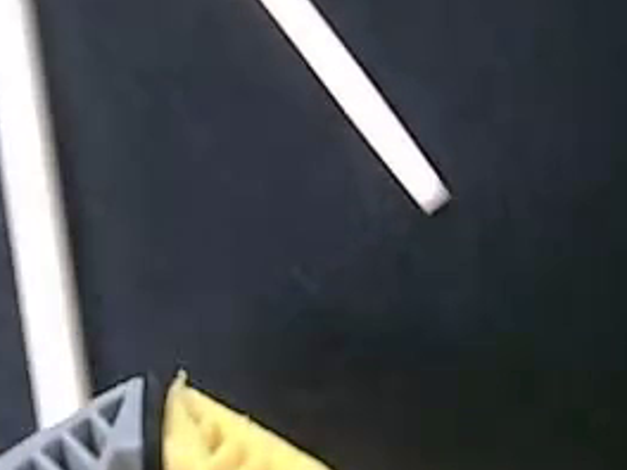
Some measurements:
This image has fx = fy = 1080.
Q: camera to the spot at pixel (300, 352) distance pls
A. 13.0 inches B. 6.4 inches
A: B
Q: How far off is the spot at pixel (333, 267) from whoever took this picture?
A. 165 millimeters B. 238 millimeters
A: A
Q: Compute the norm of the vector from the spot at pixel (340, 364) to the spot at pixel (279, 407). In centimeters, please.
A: 1.1 centimeters
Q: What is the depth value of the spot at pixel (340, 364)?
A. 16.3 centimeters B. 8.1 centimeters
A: A
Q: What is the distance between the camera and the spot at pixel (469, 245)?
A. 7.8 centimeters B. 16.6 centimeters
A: B
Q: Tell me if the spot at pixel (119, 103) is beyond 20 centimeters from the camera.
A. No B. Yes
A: A
